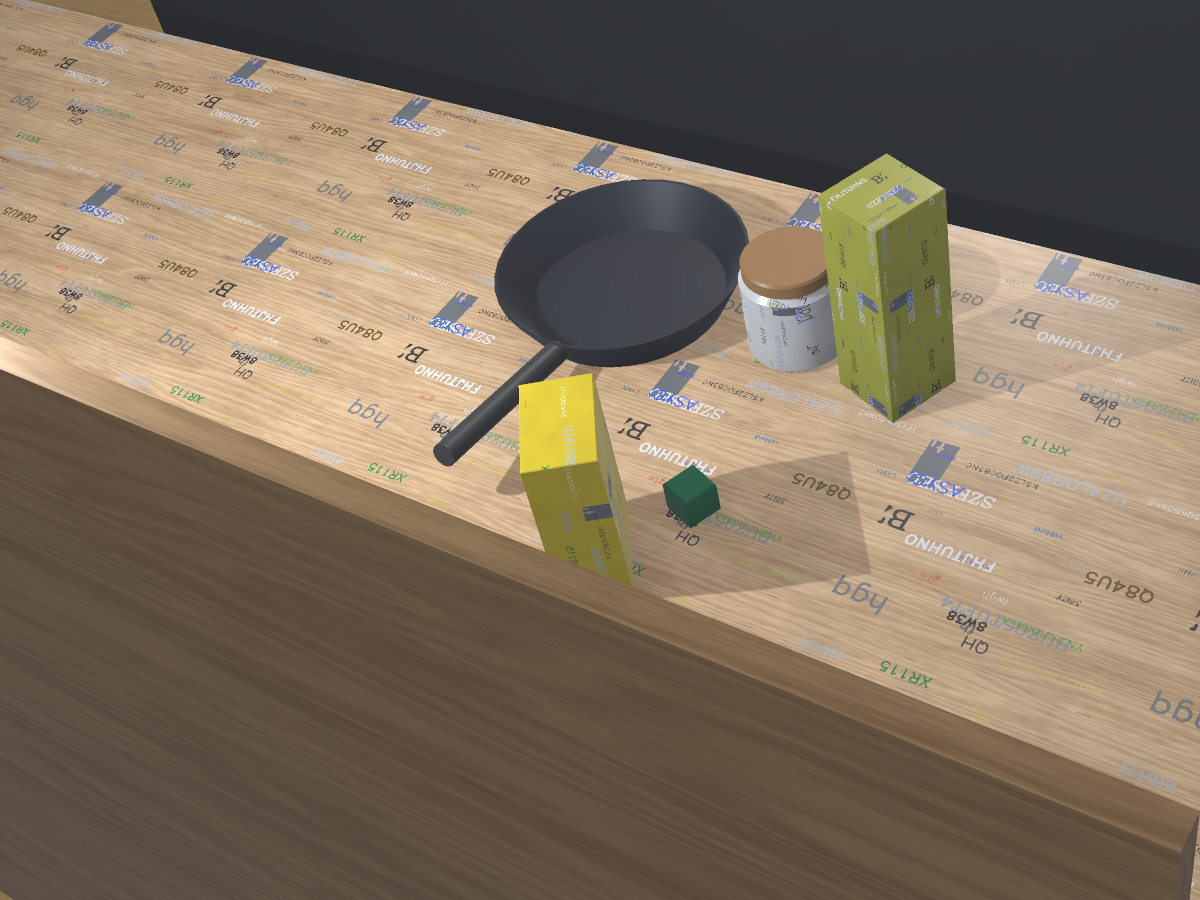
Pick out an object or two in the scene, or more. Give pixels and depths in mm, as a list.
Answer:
- cube (691,496): 1386 mm

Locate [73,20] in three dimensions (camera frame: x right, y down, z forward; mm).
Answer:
(-674, -550, 2196)

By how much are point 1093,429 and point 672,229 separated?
0.47 m

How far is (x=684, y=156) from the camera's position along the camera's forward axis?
2.12m

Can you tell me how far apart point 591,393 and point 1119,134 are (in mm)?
737

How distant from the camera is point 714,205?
64.10 inches

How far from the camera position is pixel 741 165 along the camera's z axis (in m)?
2.08

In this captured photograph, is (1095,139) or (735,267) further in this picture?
(1095,139)

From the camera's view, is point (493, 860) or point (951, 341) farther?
point (951, 341)

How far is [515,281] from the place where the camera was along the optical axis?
1.63 m

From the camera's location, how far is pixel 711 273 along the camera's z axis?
1.61 m

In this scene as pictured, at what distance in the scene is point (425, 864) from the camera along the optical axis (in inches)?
45.91

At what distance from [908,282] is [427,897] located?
59.5 cm

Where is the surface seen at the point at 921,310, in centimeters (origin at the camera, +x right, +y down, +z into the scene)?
(25.9, -11.2, 138.2)

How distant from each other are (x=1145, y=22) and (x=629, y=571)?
755 millimetres

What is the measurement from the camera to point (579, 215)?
167.4 centimetres

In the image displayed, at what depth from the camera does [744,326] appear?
5.122 ft
